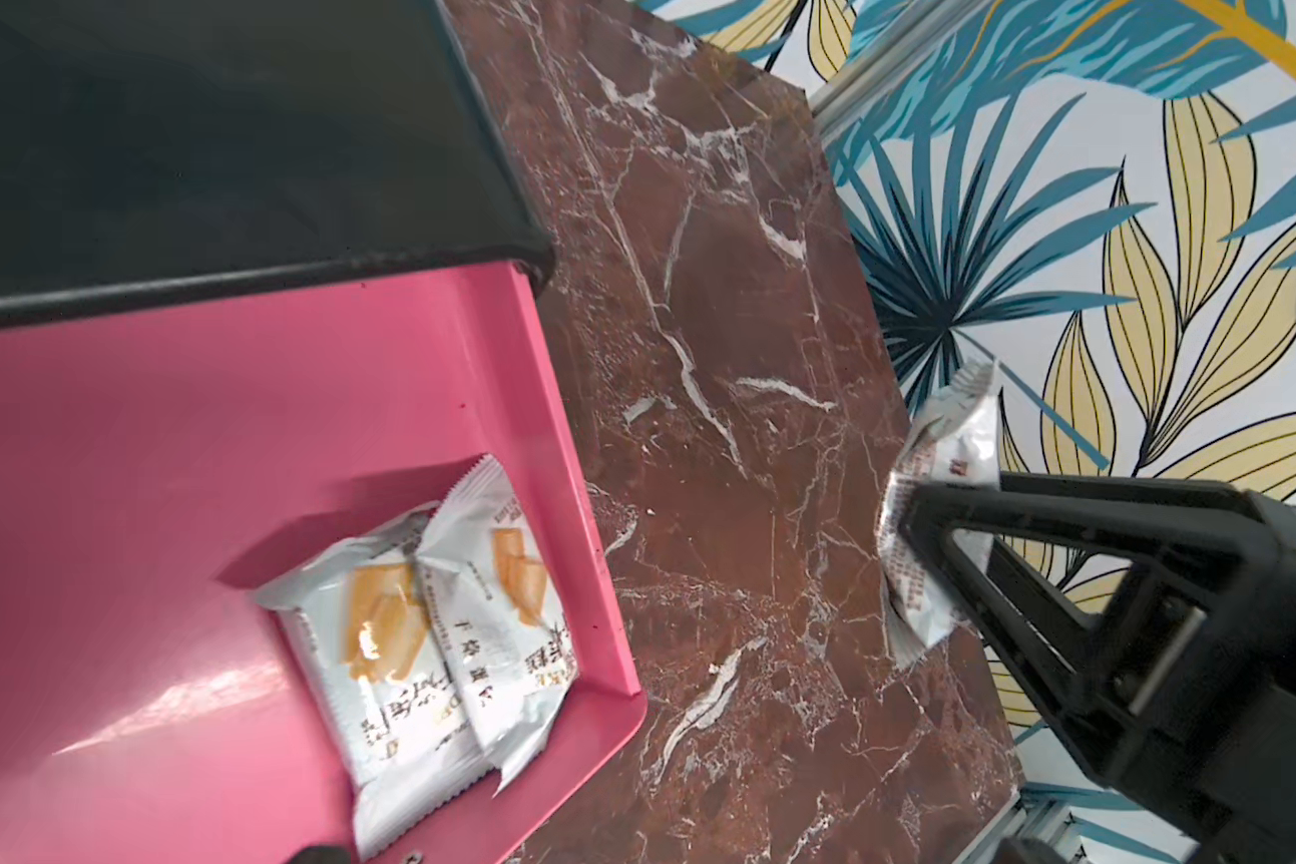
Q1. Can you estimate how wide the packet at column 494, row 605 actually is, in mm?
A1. 39 millimetres, roughly.

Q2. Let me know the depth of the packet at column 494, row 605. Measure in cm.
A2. It's about 19.6 centimetres away.

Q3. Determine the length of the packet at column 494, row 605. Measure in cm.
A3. Looks like 7.7 centimetres.

